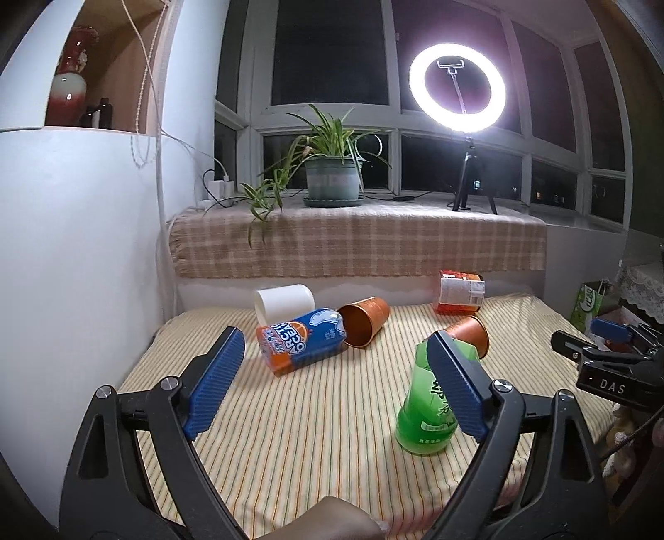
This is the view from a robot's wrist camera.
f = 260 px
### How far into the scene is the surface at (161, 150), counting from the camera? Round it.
42 cm.

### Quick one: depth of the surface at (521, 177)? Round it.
121 cm.

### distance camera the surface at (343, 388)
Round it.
30 cm.

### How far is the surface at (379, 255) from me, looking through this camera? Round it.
51 cm.

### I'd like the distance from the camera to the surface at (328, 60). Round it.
99 cm.

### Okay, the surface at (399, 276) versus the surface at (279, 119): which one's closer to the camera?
The surface at (399, 276).

